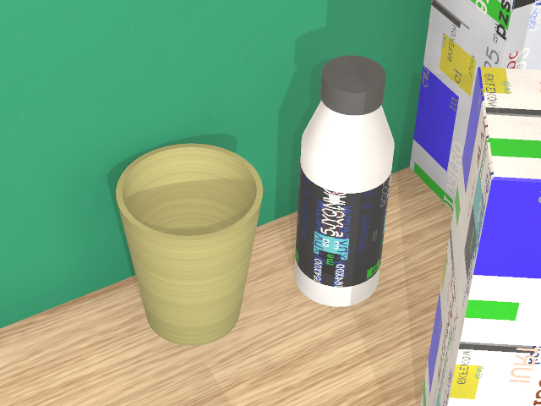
The real-world distance between the cup near (197, 266) and the bottle near (344, 185) is approximately 8 cm.
Side to side, the width of the cup near (197, 266) is about 6 cm.
The width across the bottle near (344, 185) works out to 4 cm.
Along its longest axis, the cup near (197, 266) measures 10 cm.
